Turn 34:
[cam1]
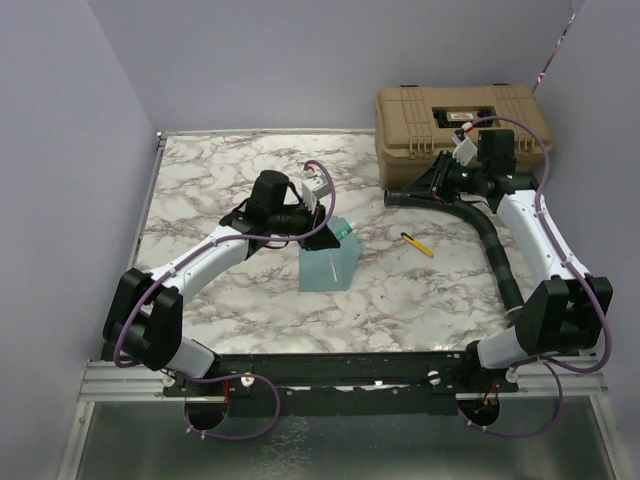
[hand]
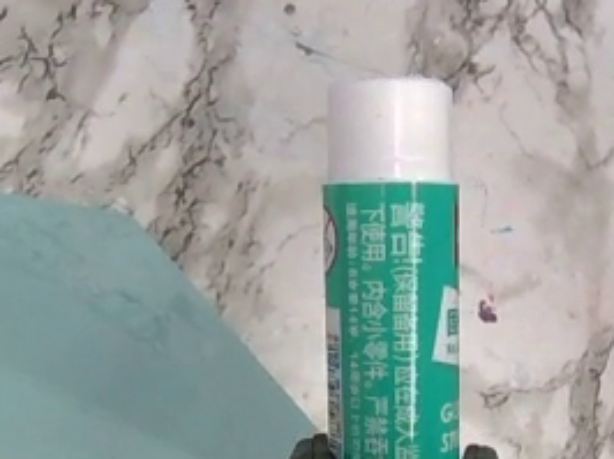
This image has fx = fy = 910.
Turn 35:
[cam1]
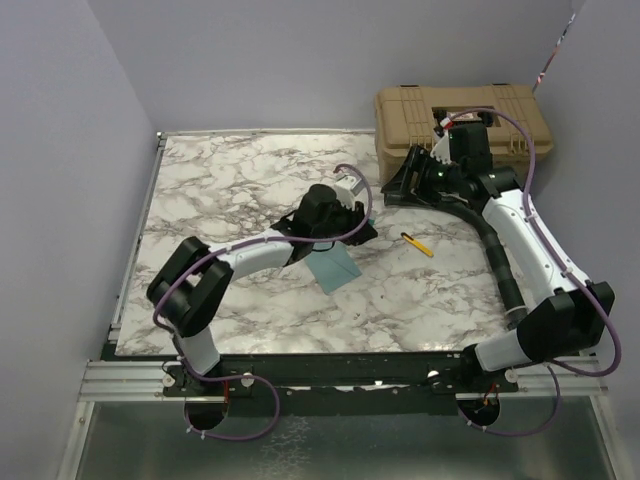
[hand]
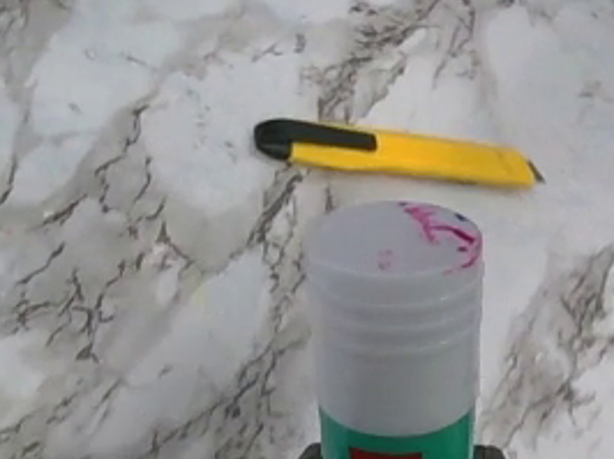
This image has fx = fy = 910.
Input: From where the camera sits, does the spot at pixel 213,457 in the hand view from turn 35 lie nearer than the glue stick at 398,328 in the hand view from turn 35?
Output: no
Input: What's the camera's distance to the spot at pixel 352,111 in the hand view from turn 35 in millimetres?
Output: 320
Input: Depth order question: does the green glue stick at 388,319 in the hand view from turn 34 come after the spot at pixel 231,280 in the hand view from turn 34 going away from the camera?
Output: no
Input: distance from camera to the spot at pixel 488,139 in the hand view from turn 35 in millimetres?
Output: 338
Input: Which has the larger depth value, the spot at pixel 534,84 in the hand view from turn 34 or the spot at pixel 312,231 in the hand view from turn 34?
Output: spot at pixel 534,84 in the hand view from turn 34
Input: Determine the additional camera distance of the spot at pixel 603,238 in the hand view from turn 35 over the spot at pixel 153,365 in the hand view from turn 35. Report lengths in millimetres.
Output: 80
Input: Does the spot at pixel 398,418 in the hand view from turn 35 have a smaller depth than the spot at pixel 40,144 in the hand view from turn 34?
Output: yes
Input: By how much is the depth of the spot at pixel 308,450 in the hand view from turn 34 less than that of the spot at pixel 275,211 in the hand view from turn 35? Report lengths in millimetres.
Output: 165
